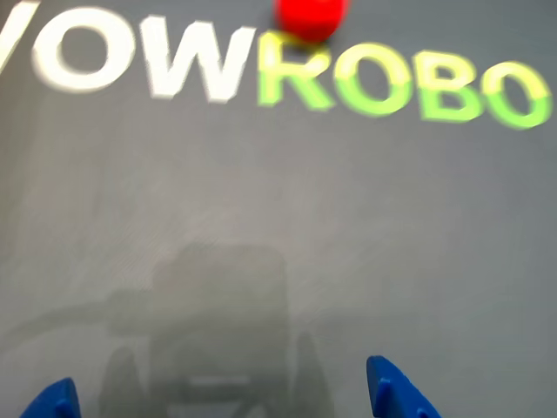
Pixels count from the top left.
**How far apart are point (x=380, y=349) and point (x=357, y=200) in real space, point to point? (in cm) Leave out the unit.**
7.0

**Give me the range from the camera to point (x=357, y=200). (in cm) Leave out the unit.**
15.0

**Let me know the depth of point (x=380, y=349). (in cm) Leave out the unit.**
13.9

